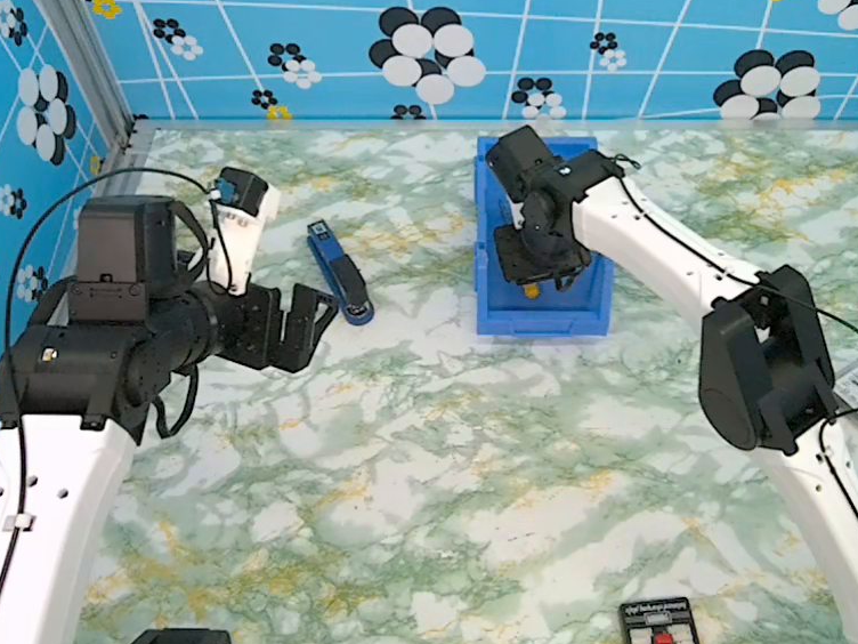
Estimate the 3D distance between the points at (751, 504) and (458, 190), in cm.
52.7
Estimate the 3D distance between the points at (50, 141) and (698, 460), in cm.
89.3
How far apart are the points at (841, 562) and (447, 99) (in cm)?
79.0
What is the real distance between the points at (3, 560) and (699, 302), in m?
0.490
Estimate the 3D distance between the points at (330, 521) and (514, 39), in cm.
65.9
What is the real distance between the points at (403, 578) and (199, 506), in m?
0.229
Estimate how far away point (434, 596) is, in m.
0.823
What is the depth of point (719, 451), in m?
0.918
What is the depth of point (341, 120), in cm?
123.9
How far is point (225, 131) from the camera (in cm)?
122.2
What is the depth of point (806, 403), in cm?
66.1
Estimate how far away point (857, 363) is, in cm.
95.4
